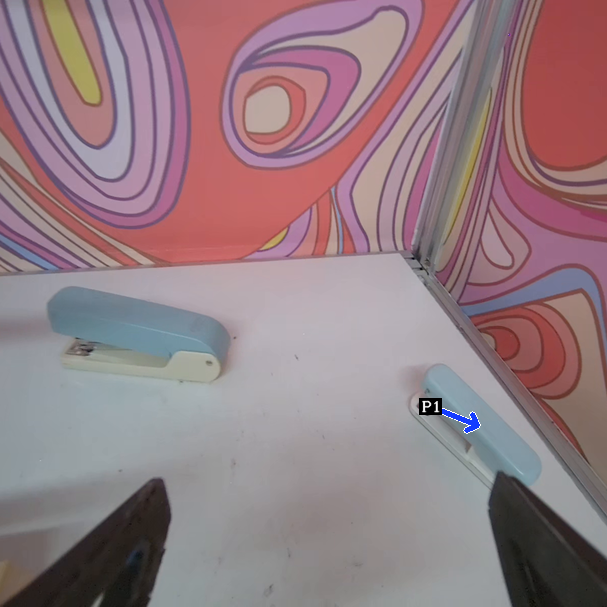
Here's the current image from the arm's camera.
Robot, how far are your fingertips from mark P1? 20.7 cm.
